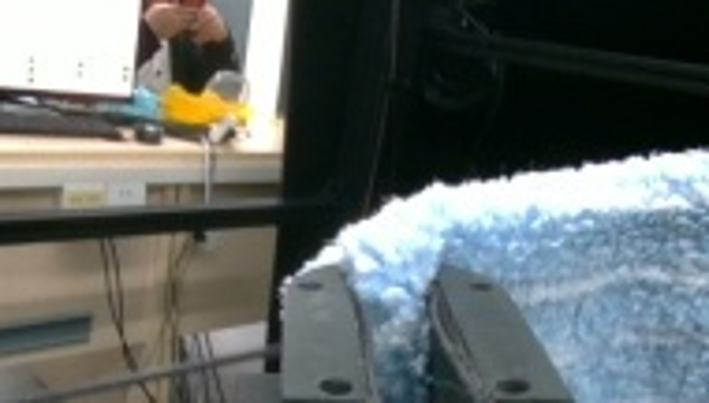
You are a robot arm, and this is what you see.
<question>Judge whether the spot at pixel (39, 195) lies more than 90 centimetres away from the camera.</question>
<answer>yes</answer>
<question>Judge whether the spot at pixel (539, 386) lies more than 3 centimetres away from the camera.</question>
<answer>yes</answer>
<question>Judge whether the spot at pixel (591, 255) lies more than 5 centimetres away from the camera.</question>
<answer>yes</answer>
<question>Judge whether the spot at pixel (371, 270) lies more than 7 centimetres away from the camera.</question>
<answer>yes</answer>
